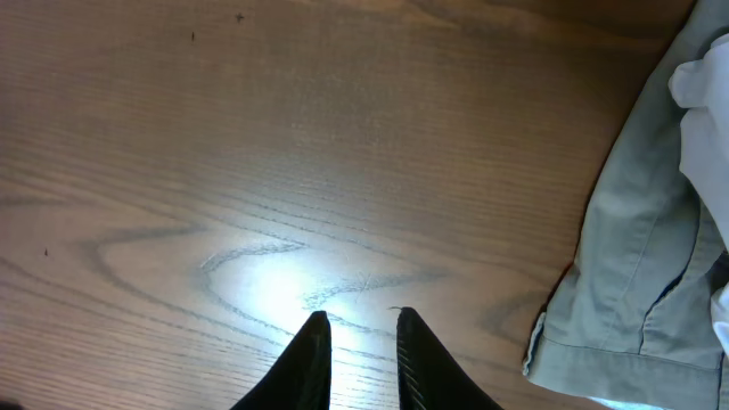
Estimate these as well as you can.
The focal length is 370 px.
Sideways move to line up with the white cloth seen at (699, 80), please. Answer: Probably 22.4 centimetres right.
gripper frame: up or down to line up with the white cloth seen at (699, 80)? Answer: The gripper should go up.
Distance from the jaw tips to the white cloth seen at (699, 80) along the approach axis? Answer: That'd be 18.5 centimetres.
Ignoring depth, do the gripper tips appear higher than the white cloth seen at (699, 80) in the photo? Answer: No.
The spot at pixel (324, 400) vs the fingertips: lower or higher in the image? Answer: The spot at pixel (324, 400) is lower in the image.
